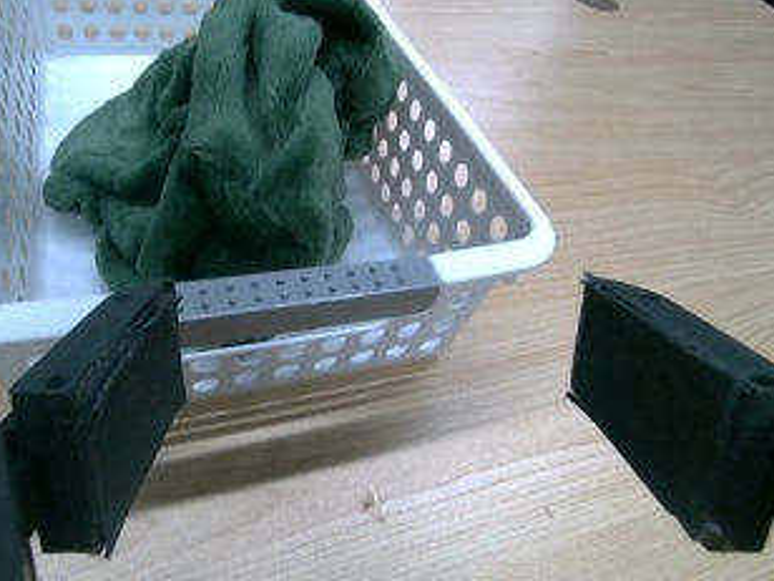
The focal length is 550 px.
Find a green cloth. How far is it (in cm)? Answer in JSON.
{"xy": [197, 169], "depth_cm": 16.7}
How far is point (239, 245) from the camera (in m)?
0.167
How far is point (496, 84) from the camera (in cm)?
38.1
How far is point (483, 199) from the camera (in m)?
0.197
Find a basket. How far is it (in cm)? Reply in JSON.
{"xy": [1, 285], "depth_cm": 17.1}
